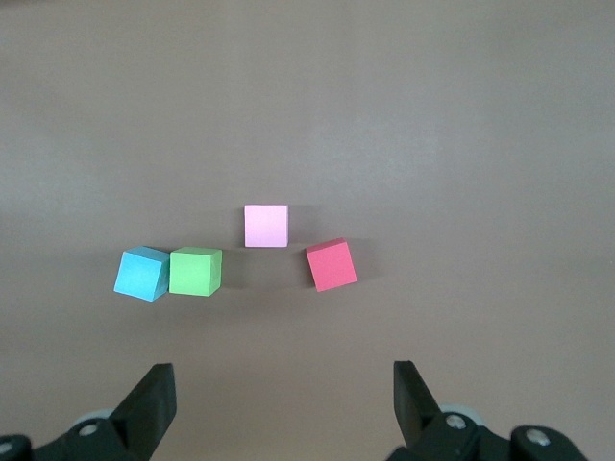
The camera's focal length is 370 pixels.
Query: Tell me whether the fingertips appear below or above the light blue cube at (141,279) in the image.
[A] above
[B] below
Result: B
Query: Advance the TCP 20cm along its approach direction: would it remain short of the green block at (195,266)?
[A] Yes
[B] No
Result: A
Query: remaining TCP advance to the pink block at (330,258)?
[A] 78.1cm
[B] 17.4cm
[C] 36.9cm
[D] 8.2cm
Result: C
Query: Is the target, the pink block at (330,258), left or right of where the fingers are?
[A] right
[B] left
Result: A
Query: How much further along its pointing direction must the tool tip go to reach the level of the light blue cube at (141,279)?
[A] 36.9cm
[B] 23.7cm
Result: A
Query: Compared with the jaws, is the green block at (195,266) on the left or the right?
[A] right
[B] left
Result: B
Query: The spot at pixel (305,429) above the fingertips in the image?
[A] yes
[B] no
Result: B
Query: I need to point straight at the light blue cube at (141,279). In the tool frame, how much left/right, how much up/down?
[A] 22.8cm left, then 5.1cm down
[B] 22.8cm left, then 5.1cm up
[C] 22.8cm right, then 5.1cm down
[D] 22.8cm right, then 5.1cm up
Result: A
